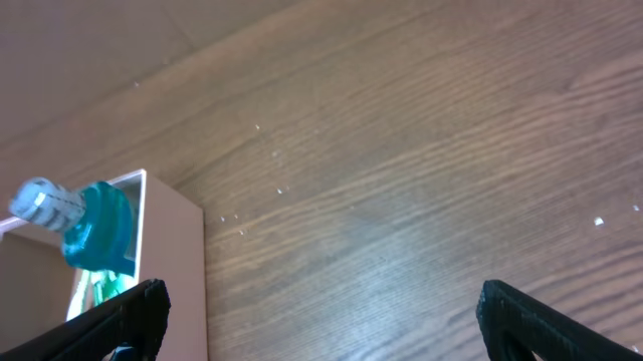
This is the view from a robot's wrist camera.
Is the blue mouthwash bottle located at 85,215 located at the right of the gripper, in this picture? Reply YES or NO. NO
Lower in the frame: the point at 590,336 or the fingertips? the point at 590,336
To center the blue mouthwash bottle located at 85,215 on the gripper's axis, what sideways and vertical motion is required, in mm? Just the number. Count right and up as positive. [-188, -63]
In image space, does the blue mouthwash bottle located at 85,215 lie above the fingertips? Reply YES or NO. YES
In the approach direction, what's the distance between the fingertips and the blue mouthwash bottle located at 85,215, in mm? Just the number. 150
